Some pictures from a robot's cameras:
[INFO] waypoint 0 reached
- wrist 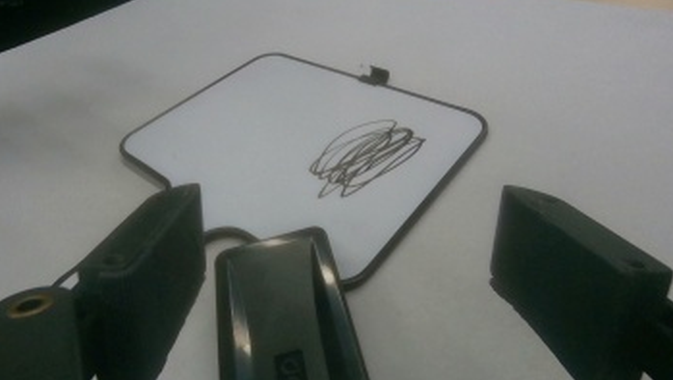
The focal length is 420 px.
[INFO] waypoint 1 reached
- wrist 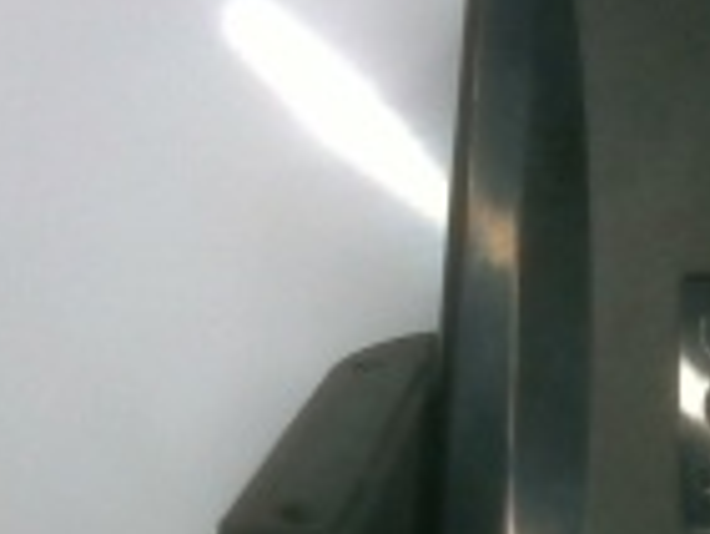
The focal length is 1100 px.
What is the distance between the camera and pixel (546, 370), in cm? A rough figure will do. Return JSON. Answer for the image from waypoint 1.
{"result_cm": 8}
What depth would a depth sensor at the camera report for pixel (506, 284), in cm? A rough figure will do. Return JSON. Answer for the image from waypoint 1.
{"result_cm": 8}
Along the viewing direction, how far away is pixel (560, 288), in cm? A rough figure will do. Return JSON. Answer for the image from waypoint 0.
{"result_cm": 8}
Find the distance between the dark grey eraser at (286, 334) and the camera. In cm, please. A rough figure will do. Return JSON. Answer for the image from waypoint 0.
{"result_cm": 16}
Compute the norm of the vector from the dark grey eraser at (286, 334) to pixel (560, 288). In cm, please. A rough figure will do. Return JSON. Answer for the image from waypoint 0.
{"result_cm": 11}
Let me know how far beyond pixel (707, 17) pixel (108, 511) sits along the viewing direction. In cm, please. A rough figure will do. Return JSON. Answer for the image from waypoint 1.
{"result_cm": 3}
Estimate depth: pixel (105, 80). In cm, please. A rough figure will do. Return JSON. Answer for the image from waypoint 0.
{"result_cm": 37}
